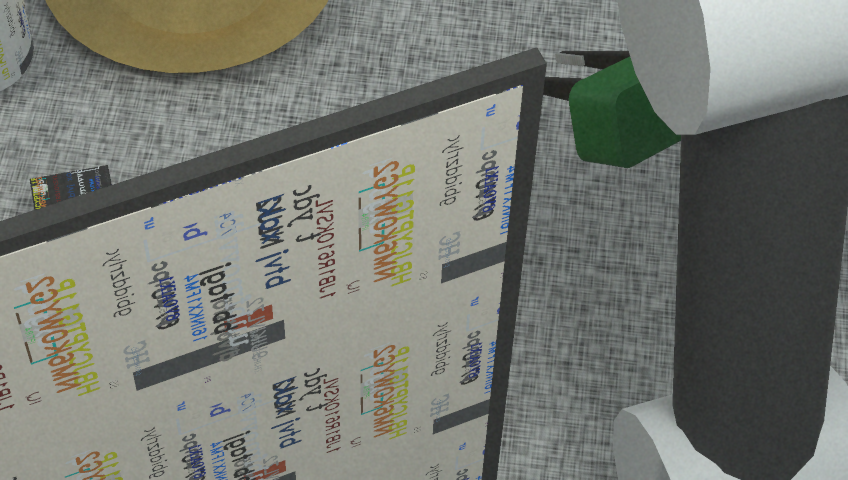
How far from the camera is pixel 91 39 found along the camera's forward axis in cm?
122.4

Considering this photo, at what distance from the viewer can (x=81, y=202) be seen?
62.6cm

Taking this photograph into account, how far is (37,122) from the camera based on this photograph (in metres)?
1.204

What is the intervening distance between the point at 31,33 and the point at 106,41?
50mm

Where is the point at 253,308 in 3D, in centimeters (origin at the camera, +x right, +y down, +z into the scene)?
(-6.5, 2.6, 71.4)

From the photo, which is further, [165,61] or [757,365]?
[165,61]

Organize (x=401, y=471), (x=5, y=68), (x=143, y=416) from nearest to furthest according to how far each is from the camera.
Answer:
(x=143, y=416) < (x=401, y=471) < (x=5, y=68)

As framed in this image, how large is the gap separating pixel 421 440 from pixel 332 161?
0.240 meters

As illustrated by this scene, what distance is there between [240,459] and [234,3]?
52.1cm

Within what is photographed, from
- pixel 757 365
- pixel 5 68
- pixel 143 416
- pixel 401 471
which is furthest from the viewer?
pixel 5 68

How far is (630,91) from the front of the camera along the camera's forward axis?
0.965m

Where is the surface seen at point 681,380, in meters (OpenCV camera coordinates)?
(0.119, 0.065, 0.865)

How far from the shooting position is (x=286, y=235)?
0.683m

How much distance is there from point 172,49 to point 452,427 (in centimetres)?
45.3

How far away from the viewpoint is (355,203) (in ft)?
2.248

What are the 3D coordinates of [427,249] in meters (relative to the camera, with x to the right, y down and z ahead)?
(0.001, 0.004, 0.732)

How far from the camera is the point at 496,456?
35.96 inches

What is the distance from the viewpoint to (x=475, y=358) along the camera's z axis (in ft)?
2.694

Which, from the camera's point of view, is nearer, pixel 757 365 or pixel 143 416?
pixel 143 416

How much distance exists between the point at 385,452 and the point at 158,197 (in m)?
0.261

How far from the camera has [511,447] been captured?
1080mm

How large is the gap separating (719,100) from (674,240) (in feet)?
1.530

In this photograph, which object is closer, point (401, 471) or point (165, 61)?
point (401, 471)
